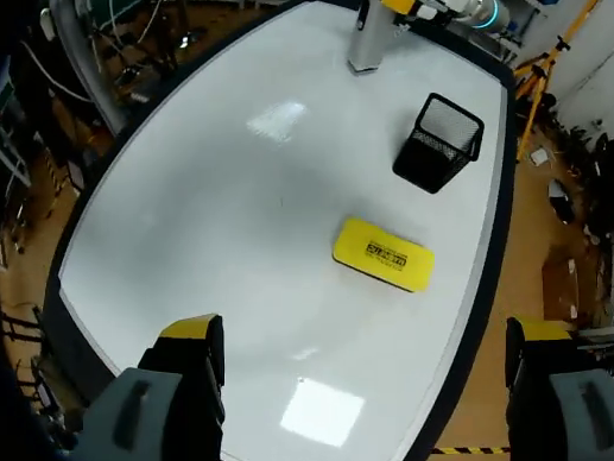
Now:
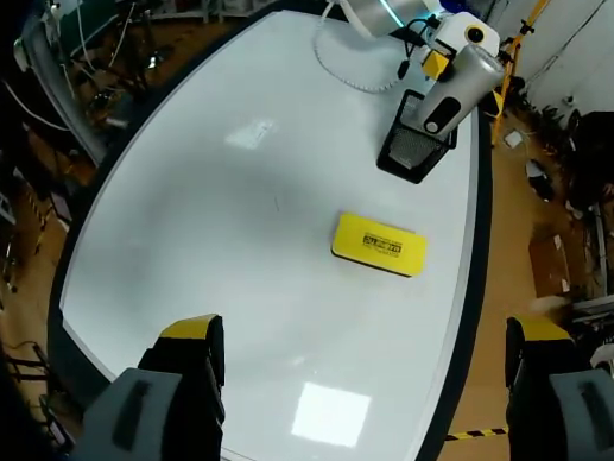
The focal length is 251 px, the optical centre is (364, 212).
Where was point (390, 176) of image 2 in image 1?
[405, 183]
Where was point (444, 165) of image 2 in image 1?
[463, 177]
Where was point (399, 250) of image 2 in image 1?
[404, 263]
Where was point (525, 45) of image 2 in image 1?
[559, 62]
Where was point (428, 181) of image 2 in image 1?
[444, 192]
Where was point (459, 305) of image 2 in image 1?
[459, 326]
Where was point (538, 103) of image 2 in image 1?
[567, 123]
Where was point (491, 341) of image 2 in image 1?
[490, 359]
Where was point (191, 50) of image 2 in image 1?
[225, 33]
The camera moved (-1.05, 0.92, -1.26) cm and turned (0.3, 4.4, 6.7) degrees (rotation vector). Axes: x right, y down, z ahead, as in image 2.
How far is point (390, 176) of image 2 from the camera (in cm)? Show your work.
In image 1: (405, 183)
Lens distortion: small
With the camera's turn undone = (405, 183) rotated by (-0.3, -4.4, -6.7) degrees = (382, 181)
Parallax in x = 382 − 390 = -8 px, too small to triangulate
Estimated depth ≈ 35.6 cm
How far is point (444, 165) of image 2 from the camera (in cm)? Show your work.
In image 1: (463, 177)
Lens distortion: too large to triangulate
Estimated depth ≈ 39.0 cm
